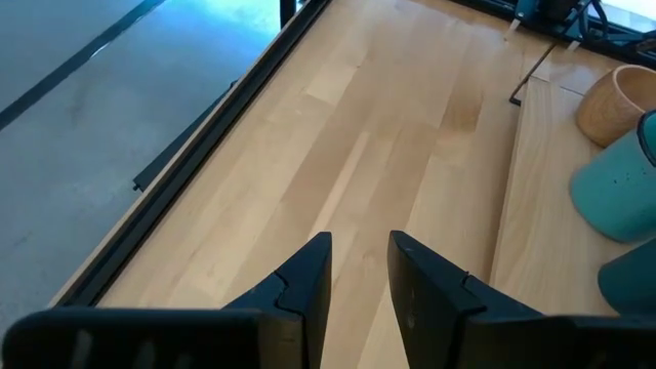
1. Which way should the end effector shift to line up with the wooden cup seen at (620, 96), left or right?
Right for the wooden cup seen at (620, 96).
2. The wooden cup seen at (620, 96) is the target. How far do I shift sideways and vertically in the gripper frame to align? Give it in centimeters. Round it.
Shift 31 cm right and 3 cm up.
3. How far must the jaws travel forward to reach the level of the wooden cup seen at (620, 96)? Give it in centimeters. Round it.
About 29 cm.
